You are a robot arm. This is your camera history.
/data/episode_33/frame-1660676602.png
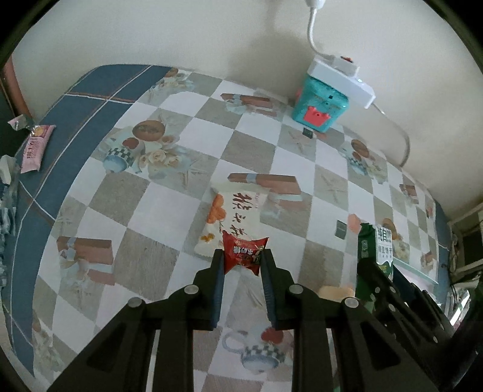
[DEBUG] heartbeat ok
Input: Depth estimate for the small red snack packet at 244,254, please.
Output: approximately 126 millimeters
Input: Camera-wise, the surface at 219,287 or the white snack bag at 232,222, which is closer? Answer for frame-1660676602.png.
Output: the surface at 219,287
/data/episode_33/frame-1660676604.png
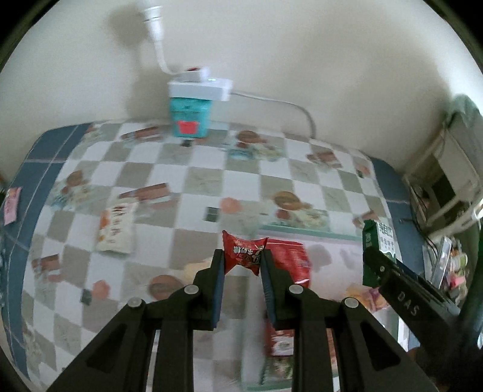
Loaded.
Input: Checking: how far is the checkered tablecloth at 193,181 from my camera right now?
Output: approximately 311 millimeters
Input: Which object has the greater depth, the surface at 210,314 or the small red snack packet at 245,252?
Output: the small red snack packet at 245,252
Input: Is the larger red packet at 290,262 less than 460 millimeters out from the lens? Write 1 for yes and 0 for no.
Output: 1
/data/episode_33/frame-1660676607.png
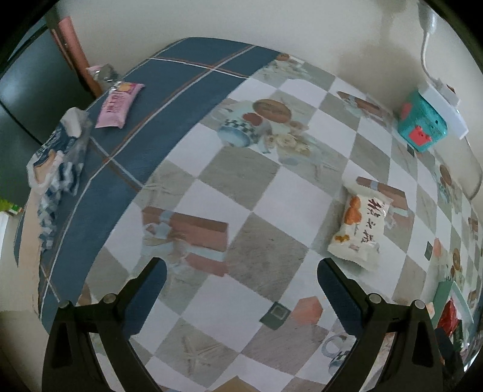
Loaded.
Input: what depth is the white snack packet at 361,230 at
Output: approximately 153 millimeters
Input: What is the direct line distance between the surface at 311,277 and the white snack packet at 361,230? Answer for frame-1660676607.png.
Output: approximately 67 millimeters
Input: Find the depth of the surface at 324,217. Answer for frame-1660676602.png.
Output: approximately 233 millimeters
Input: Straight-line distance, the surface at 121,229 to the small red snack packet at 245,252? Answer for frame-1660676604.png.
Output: approximately 202 millimeters
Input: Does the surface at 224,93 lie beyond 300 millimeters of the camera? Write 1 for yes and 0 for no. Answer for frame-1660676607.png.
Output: 0
